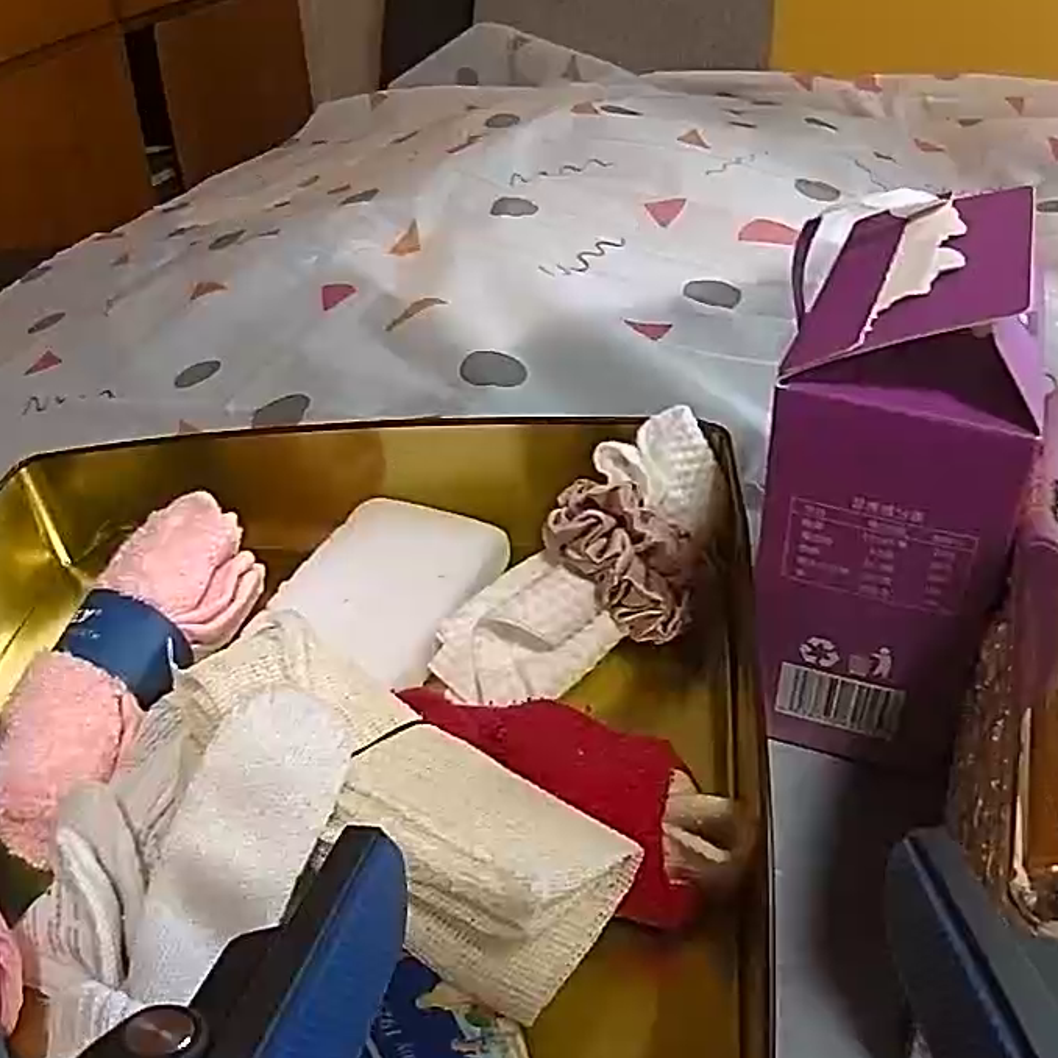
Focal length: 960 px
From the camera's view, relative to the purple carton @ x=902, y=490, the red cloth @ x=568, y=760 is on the left.
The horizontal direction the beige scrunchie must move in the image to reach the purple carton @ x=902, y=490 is right.
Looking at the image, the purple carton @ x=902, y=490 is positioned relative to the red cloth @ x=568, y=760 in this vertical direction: up.
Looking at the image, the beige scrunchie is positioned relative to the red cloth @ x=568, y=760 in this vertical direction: up.
